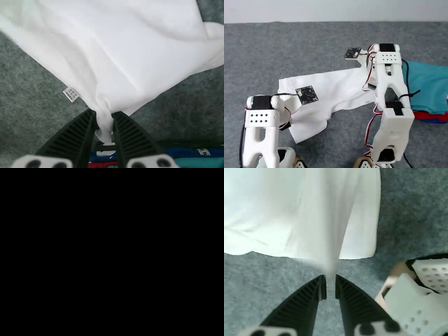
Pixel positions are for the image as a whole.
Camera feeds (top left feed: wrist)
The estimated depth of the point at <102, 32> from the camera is 0.128 m.
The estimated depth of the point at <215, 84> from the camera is 0.158 m.
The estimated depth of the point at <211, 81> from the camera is 0.157 m.
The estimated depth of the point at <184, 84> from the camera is 0.160 m.
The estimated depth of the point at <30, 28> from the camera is 0.131 m.
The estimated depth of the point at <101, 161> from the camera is 0.184 m.
